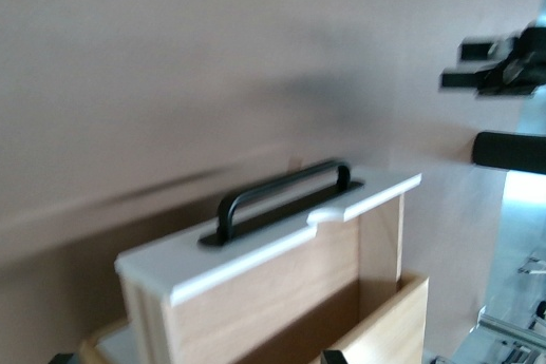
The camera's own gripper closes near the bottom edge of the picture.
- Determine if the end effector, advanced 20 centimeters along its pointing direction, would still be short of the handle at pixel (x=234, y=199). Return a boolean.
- false
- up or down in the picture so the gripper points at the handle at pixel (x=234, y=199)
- up
